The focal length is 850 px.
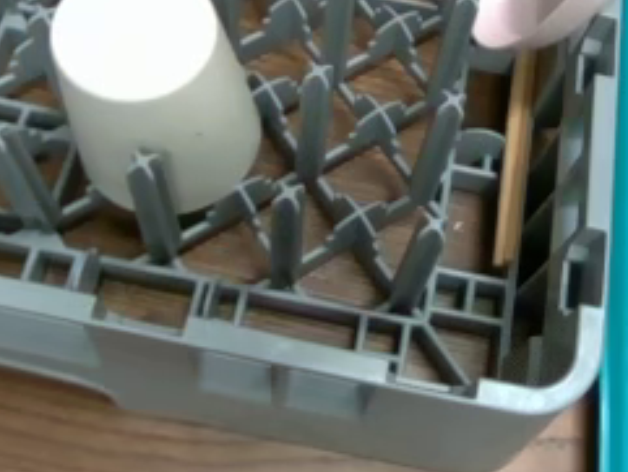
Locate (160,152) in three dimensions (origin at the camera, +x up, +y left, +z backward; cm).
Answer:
(3.0, 5.4, -31.2)

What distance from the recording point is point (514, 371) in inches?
12.97

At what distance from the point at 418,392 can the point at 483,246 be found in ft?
0.45

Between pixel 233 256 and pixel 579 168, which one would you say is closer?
pixel 579 168

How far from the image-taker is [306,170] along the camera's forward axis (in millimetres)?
382

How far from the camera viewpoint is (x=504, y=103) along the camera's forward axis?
0.42 m

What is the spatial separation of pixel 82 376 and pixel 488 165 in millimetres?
199

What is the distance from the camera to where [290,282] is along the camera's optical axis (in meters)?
0.37

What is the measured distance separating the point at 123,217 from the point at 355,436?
0.15 meters

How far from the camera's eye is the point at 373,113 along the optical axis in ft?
1.26

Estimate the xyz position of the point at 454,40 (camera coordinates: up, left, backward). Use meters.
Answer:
(0.083, -0.061, -0.354)

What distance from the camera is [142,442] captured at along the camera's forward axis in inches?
14.14

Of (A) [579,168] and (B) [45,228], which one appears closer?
(A) [579,168]

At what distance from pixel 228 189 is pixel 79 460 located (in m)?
0.12

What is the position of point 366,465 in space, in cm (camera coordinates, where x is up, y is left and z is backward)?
(-9.6, -2.3, -35.8)

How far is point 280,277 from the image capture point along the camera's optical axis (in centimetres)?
36.8

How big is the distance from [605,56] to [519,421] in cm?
15.4

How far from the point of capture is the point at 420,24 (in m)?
0.43

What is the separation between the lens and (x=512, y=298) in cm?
36.2

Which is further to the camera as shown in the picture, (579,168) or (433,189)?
(433,189)

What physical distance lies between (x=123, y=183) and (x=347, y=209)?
0.318 ft
